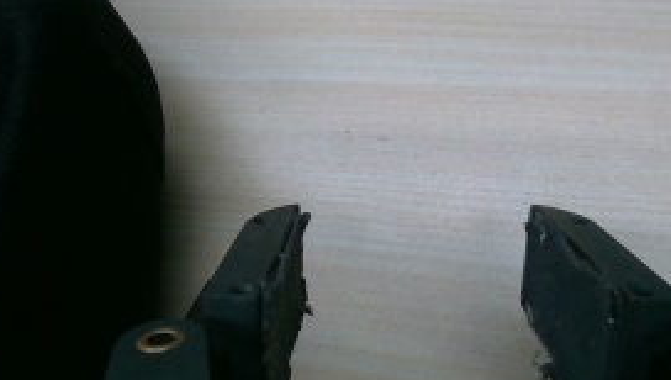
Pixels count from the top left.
please estimate depth for the spot at pixel x=220, y=238
A rough figure will do.
It's 0.15 metres away.

Looking at this photo, would you say the spot at pixel x=516, y=65 is nearer to the camera than the spot at pixel x=502, y=336? True or false?
False.

I'd like to know the distance between the spot at pixel x=516, y=65 and the spot at pixel x=617, y=87. A rough figure will do.
About 0.03 metres, straight-line.

What is the depth value of the spot at pixel x=519, y=265? A rough figure will do.
About 0.13 metres from the camera.

Where along the depth axis is the spot at pixel x=630, y=243, counting from the camera? A rough figure will do.
About 0.12 metres.

In this photo, does the spot at pixel x=617, y=87 lie less than 0.3 metres from the point the shot was taken from? True or false?
True.

